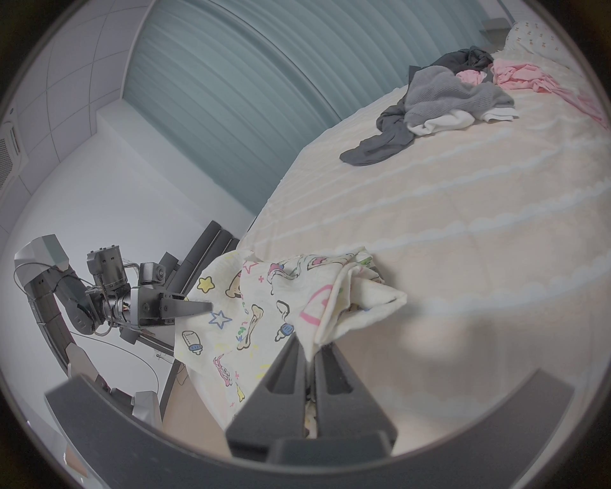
Check whether the distance from the camera to point (282, 108) exceeds 2 meters. True or false? False
What's the range from the camera to point (251, 200)? The scene depth at point (251, 200) is 2.16 meters.
Which of these two is further from the camera: point (219, 171), point (176, 278)? Of the two, point (219, 171) and point (176, 278), the farther is point (219, 171).
From the camera, how far is point (228, 133)? The camera is separated from point (228, 133) by 1.44 meters.
What's the depth to point (194, 233)? The distance between the lens and point (194, 233) is 1.83 meters.
